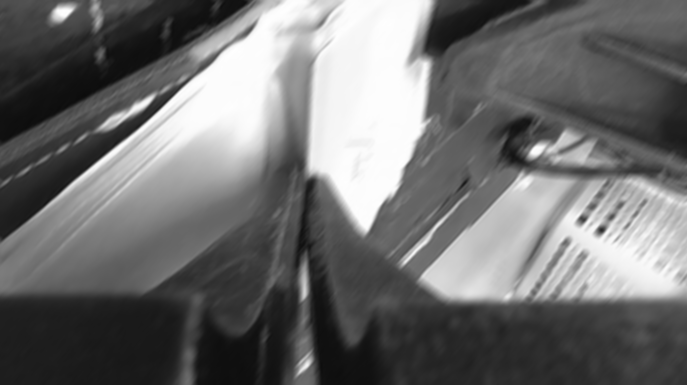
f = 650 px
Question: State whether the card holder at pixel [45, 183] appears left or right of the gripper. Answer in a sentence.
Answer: Aligning the TCP with the card holder at pixel [45, 183] requires a shift to the left.

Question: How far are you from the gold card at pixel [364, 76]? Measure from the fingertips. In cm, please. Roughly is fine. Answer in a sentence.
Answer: The distance separating the gold card at pixel [364, 76] from the fingertips is 3 centimeters.

